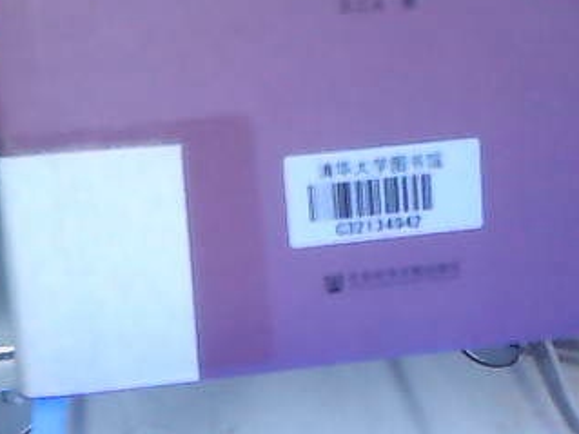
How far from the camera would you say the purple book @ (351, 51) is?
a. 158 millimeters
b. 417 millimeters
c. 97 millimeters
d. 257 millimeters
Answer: a
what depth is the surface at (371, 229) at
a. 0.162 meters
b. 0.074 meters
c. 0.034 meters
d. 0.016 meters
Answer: a
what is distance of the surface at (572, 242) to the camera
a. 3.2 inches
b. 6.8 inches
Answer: b
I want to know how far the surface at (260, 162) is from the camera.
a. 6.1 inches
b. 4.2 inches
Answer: a
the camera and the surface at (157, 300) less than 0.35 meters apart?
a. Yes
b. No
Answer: a
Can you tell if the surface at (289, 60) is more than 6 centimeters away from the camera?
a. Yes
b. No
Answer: a
